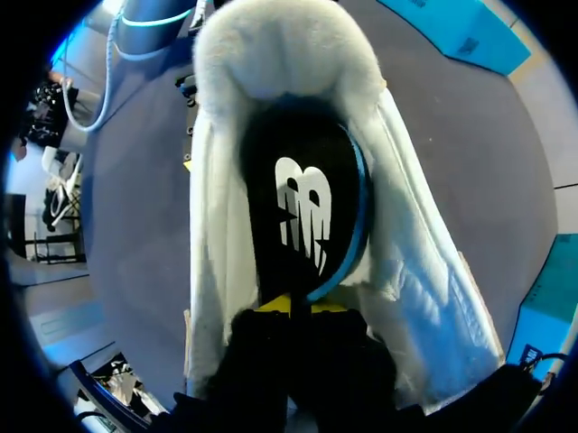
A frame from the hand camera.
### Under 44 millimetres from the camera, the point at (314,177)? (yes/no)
No

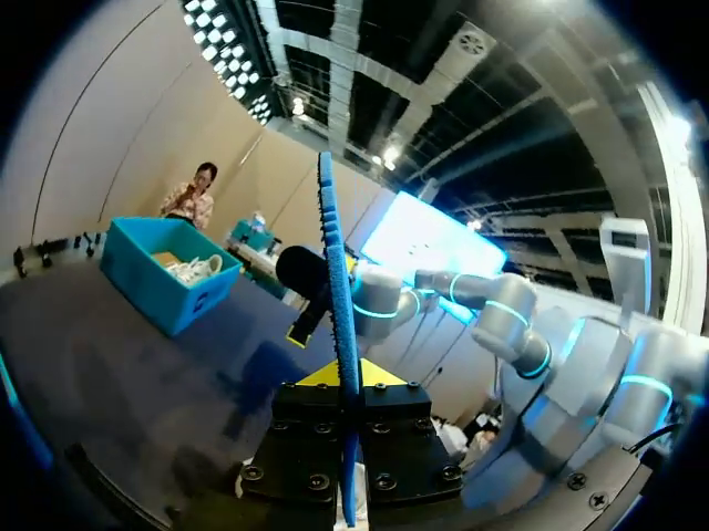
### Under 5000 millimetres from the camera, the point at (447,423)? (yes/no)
Yes

